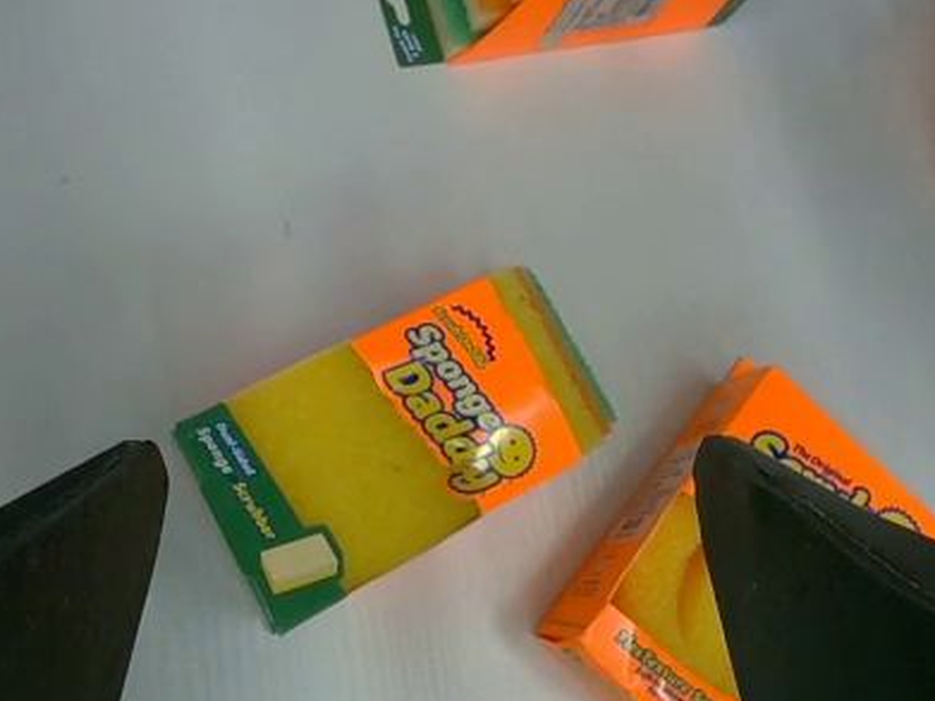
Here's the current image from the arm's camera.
For the orange-green pack at pixel (352, 460), what's the left/right correction for the gripper (cm)? Answer: 2.3 centimetres to the left
How far away from the viewer does the orange-green pack at pixel (352, 460) sit (cm)? Answer: 29.0 centimetres
